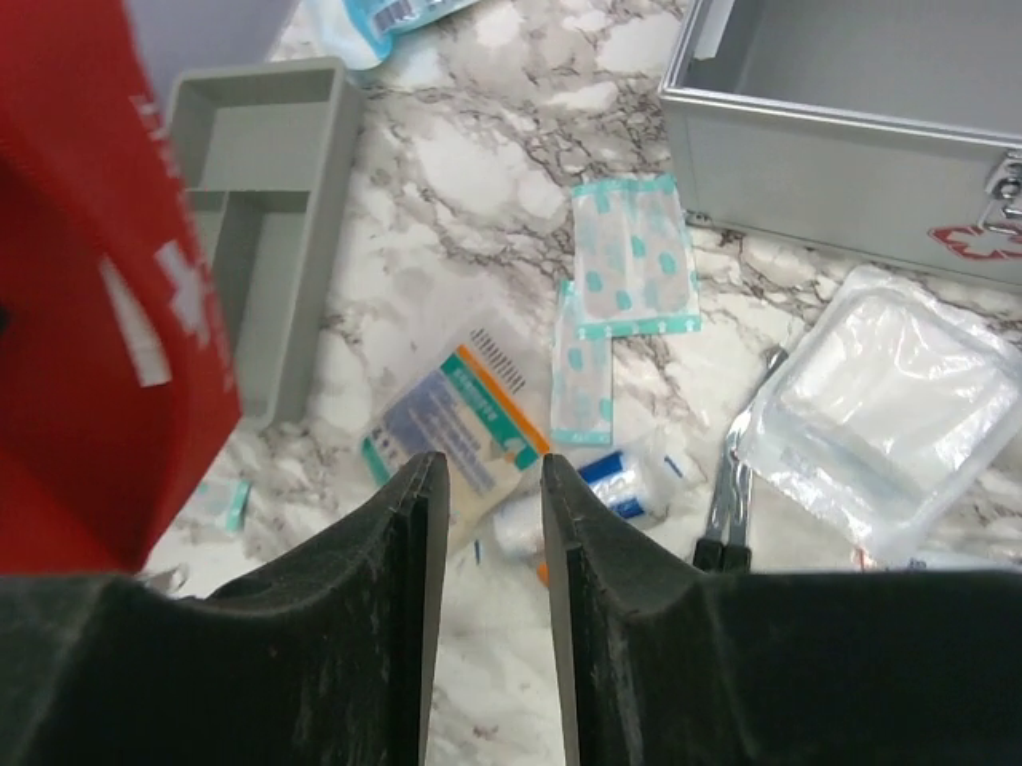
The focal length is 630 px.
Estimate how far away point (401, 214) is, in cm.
39.5
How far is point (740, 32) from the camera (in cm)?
30.1
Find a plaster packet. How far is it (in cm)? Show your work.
Pixel: (636, 283)
Edges: (630, 179), (640, 332)
Size in the image = √((640 - 630)² + (332 - 179)²) = 153 px
Actual size ≈ 8.7 cm
Depth = focal length · actual size / size in the image = 630 · 8.7 / 153 = 35.8 cm
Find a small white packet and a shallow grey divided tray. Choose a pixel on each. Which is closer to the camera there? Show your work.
Small white packet: pixel (896, 399), depth ≈ 27.6 cm
Shallow grey divided tray: pixel (264, 134), depth ≈ 44.1 cm
Comparison: 27.6 < 44.1
Answer: small white packet
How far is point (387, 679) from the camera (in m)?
0.081
